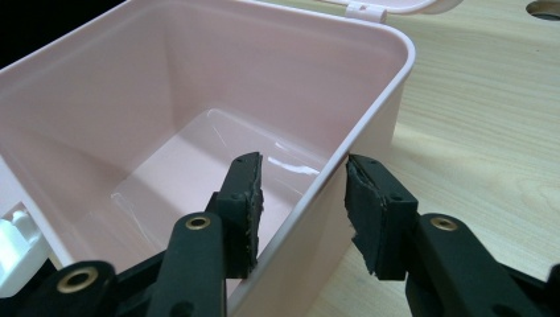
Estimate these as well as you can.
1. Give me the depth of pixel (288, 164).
25.1 cm
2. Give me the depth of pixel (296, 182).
23.9 cm
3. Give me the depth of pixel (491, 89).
26.9 cm
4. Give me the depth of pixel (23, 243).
11.0 cm
